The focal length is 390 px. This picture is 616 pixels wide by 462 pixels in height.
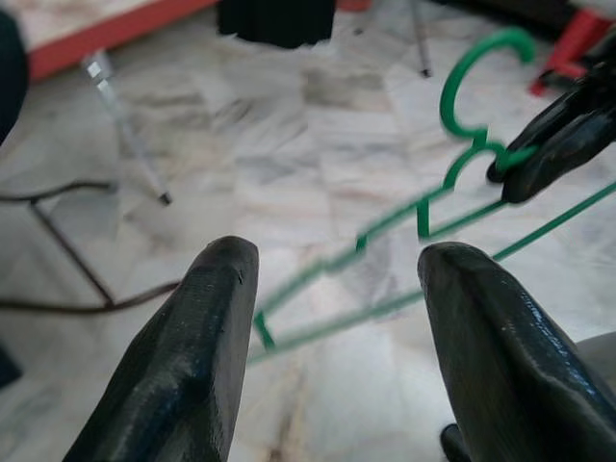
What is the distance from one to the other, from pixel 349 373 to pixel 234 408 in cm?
82.7

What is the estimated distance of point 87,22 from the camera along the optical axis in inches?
10.49

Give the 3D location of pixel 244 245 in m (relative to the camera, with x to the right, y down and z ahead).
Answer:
(-0.015, 0.003, 0.088)

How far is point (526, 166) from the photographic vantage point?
0.651 feet

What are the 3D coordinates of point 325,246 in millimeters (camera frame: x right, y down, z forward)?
(36, 41, 1032)

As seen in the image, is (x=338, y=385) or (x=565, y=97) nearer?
(x=565, y=97)

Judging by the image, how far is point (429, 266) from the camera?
0.314ft

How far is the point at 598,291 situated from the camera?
94.3 cm

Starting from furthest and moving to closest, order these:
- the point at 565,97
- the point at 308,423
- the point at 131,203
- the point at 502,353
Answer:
the point at 131,203, the point at 308,423, the point at 565,97, the point at 502,353

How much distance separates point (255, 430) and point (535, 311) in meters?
0.833

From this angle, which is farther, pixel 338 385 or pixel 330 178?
pixel 330 178

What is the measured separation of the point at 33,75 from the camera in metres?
0.255

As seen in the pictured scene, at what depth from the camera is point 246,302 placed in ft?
0.266

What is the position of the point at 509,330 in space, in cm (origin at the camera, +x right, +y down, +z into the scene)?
(3.2, 1.6, 6.3)

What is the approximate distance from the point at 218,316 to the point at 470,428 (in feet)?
0.167

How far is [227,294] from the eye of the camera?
68 millimetres

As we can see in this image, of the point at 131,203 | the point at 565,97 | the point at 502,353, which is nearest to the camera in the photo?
the point at 502,353

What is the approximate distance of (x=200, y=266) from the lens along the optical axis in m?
0.076

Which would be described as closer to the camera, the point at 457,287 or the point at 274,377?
the point at 457,287

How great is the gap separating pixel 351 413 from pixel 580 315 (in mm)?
584

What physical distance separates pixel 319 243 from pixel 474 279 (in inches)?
37.98

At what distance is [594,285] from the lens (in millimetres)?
953

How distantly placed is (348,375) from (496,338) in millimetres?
836
